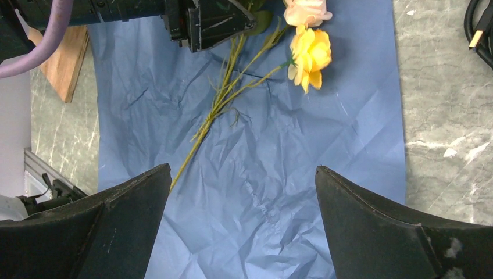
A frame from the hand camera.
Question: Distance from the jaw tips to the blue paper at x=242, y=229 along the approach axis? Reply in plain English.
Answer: Along the gripper's pointing direction, the blue paper at x=242, y=229 lies ahead of the fingertips by 1.9 inches.

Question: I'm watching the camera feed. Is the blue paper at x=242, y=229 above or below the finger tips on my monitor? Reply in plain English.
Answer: In the photo, the blue paper at x=242, y=229 is below the finger tips.

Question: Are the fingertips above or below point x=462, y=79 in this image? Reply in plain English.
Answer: In the image, the fingertips are below point x=462, y=79.

